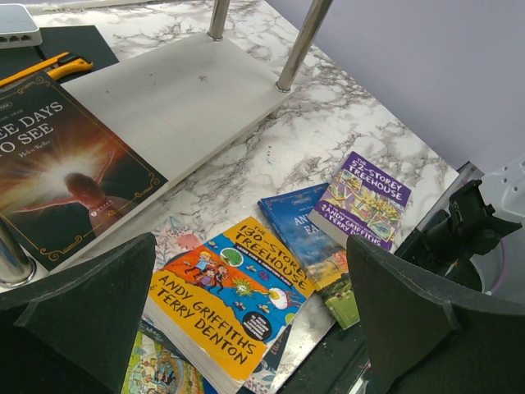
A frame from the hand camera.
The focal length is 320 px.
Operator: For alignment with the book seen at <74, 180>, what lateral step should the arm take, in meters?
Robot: 0.193 meters to the left, approximately.
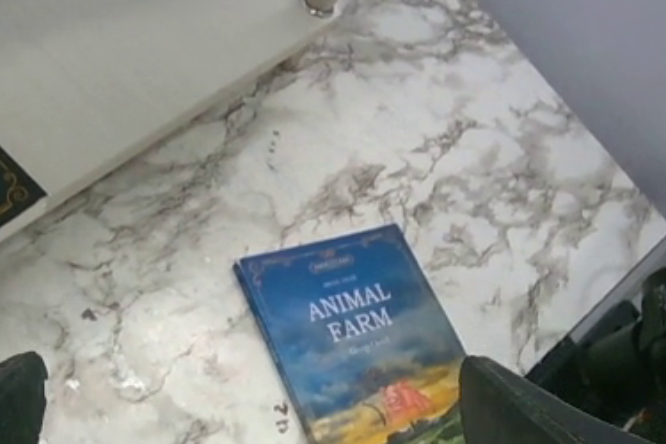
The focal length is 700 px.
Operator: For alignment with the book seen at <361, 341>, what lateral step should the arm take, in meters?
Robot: 0.062 meters to the right, approximately.
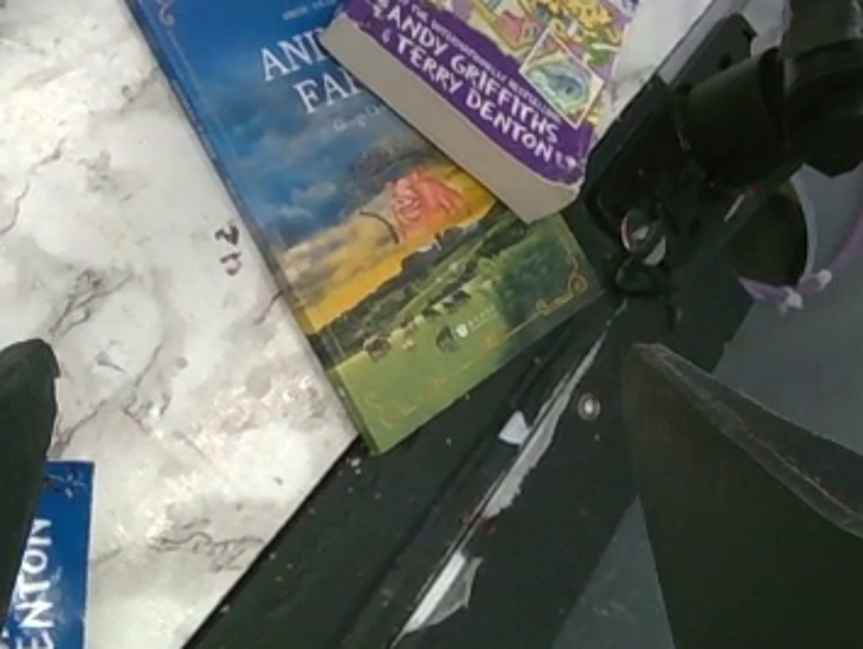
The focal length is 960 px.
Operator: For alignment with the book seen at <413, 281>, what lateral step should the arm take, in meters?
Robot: 0.020 meters to the right, approximately.
